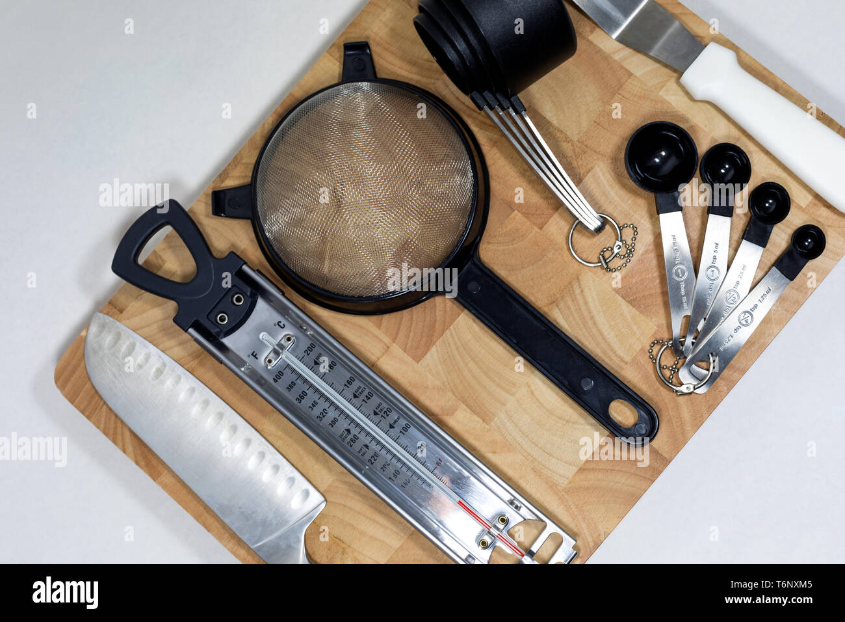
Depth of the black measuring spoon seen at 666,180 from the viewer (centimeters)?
Looks like 54 cm.

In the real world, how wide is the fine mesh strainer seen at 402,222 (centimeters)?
About 12 cm across.

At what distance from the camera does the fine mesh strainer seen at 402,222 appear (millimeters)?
Its depth is about 529 mm.

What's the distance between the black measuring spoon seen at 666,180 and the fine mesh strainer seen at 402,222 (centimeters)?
Estimated: 14 cm.

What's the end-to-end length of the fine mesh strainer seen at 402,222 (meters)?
That's around 0.25 m.

